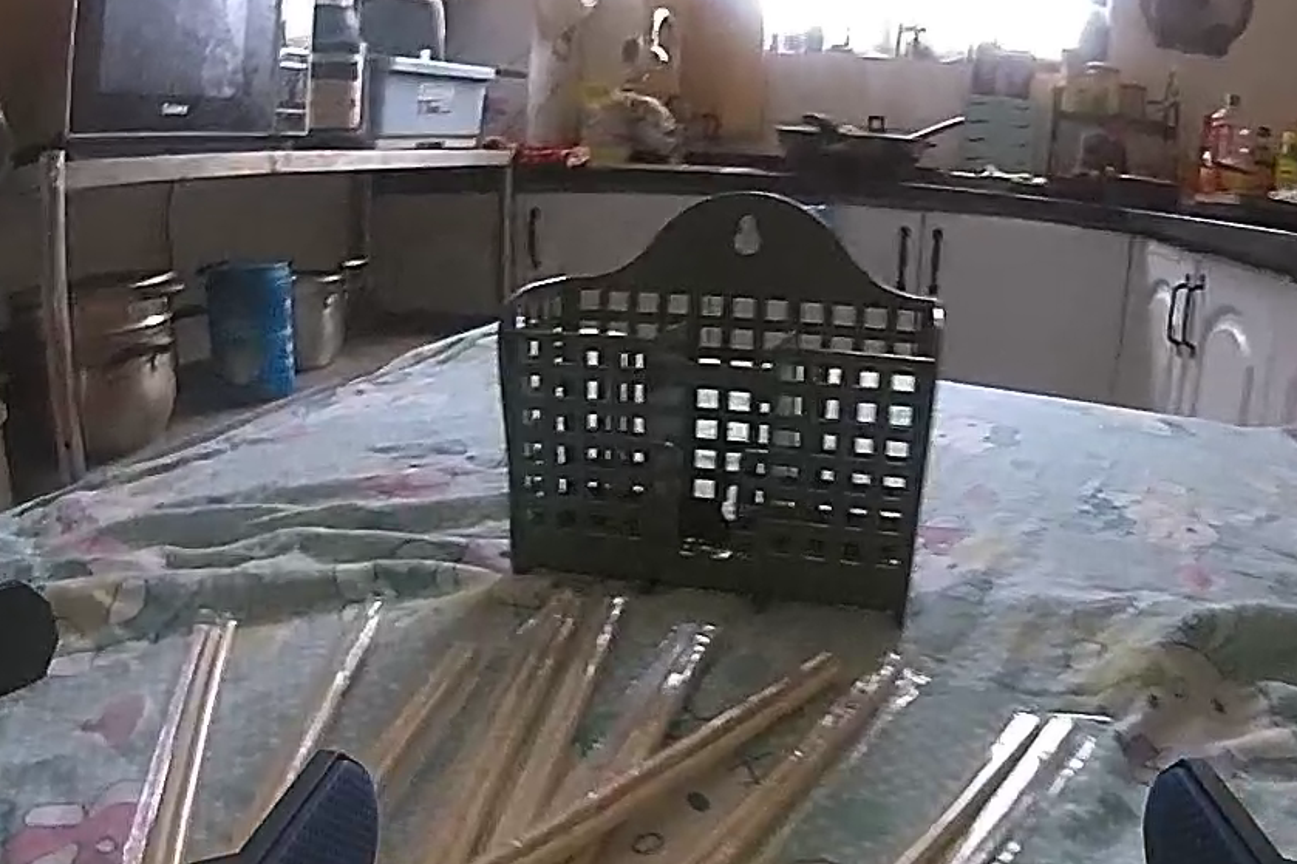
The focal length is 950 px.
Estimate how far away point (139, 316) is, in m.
0.92
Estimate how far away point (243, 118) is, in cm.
106.1
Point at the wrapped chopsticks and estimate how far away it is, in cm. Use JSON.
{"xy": [616, 802], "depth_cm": 25.5}
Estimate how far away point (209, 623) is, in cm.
32.8
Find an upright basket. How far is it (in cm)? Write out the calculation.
Location: (716, 432)
Endpoints: (499, 363), (931, 423)
Size in the image = √((931 - 499)² + (423 - 363)²) = 436 px
Physical size ≈ 17.5 cm
Distance = focal length × physical size / size in the image = 950 × 17.5 / 436 = 38.1 cm
